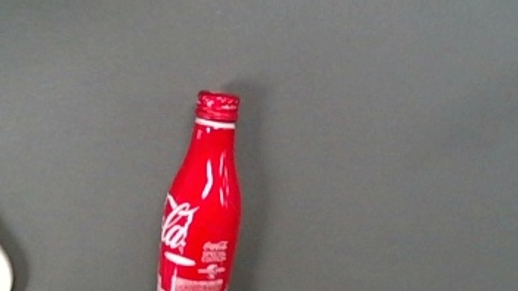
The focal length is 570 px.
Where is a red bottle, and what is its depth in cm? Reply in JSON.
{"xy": [203, 199], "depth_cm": 35.1}
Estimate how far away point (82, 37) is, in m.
0.379
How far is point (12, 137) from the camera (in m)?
0.392
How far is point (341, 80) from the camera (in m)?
0.387
